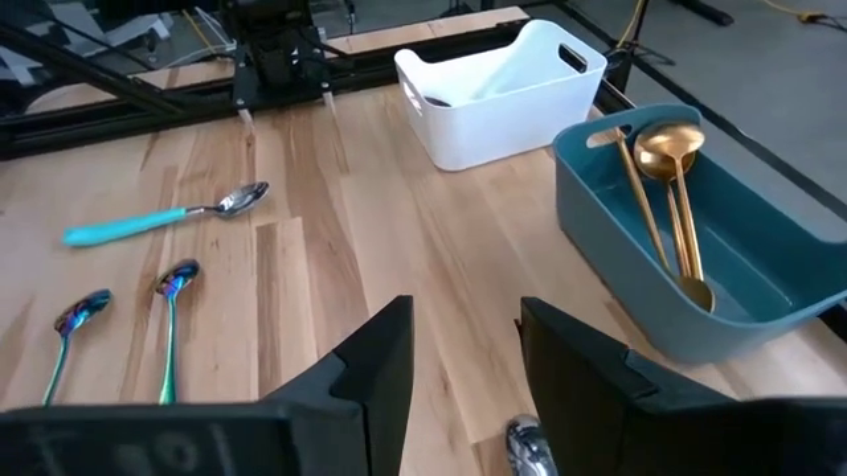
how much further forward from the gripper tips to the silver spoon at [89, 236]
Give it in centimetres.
28.1 cm.
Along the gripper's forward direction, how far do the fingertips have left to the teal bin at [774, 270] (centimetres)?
20.2 cm.
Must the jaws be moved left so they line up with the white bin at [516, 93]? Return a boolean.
False
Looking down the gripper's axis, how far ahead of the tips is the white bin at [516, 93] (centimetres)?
32.8 cm.
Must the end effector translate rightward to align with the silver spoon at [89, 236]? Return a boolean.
False
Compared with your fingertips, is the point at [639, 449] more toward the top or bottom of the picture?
Bottom.
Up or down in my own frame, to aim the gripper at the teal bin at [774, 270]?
Down.
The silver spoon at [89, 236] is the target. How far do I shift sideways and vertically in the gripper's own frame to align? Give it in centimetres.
Left: 33.7 cm / down: 8.5 cm.
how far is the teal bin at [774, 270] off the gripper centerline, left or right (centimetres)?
Right: 25.3 cm.
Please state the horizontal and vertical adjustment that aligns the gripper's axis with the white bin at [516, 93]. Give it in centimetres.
Right: 6.8 cm / up: 4.1 cm.
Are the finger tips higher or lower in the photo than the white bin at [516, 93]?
Lower.
